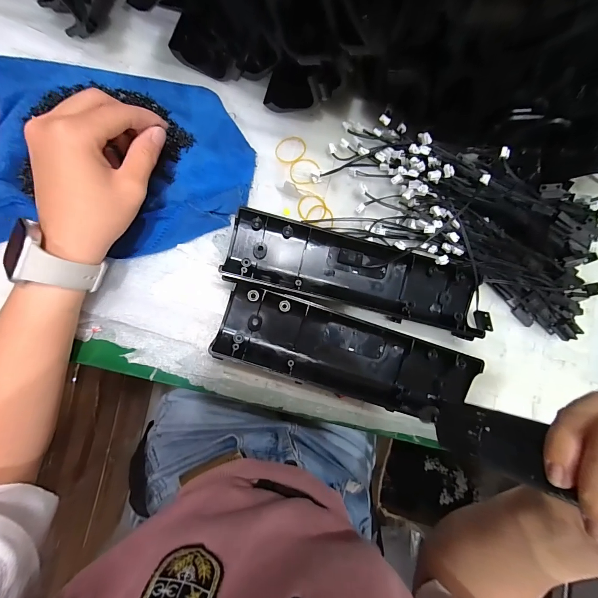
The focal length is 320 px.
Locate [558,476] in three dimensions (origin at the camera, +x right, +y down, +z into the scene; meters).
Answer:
(0.118, 0.080, 0.145)

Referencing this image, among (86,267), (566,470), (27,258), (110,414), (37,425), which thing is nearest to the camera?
(566,470)

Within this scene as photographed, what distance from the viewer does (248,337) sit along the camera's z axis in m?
0.294

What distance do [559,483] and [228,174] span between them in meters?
0.319

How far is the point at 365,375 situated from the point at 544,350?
0.653 feet

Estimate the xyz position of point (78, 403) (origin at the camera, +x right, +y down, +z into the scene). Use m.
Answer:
(-0.393, 0.187, 0.570)

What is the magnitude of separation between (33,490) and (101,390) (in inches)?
16.82

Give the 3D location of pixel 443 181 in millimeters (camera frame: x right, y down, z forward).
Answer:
(136, -111, 301)

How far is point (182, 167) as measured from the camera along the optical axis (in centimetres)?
30.2

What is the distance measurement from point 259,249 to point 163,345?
12.4 centimetres

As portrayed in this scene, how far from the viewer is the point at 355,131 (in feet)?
1.101

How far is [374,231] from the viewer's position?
0.322m

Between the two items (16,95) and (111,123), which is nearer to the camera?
(111,123)

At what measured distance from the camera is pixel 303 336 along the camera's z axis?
298 mm

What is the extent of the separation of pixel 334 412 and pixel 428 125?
0.299 m

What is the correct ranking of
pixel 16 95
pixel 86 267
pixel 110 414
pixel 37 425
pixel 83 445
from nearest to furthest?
1. pixel 86 267
2. pixel 37 425
3. pixel 16 95
4. pixel 83 445
5. pixel 110 414

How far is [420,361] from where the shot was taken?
12.11 inches

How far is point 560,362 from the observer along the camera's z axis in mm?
338

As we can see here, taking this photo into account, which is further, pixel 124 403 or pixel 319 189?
pixel 124 403

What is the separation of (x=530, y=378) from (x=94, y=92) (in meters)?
0.463

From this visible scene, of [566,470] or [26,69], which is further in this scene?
[26,69]

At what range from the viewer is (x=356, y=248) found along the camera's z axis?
31.7 centimetres

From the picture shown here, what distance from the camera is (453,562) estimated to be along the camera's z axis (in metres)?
0.276
